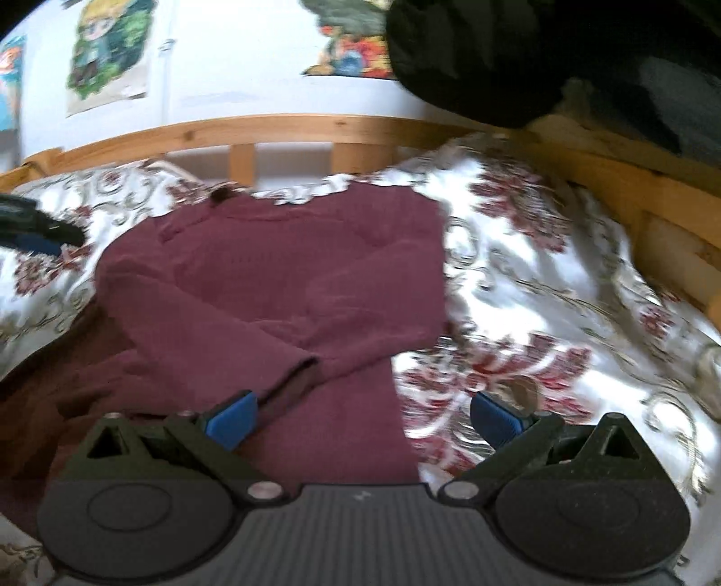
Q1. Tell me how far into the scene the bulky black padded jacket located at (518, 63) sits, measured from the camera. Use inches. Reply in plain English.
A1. The bulky black padded jacket located at (518, 63) appears at a camera distance of 10.4 inches.

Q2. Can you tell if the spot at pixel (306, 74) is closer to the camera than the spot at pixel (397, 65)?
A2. no

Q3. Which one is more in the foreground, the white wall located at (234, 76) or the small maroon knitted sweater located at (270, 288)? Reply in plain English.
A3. Of the small maroon knitted sweater located at (270, 288) and the white wall located at (234, 76), the one nearer the lens is the small maroon knitted sweater.

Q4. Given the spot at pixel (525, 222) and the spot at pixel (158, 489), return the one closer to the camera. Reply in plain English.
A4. Between the spot at pixel (525, 222) and the spot at pixel (158, 489), the one more in the foreground is the spot at pixel (158, 489).

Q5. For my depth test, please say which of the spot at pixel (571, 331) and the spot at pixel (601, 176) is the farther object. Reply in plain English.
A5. Comparing the spot at pixel (601, 176) and the spot at pixel (571, 331), the more distant object is the spot at pixel (601, 176).

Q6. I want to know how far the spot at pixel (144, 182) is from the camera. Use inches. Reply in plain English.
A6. From the viewpoint of this photo, the spot at pixel (144, 182) is 18.9 inches away.

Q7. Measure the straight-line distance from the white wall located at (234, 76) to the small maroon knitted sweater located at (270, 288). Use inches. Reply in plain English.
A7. Going straight from the white wall located at (234, 76) to the small maroon knitted sweater located at (270, 288) covers 20.1 inches.

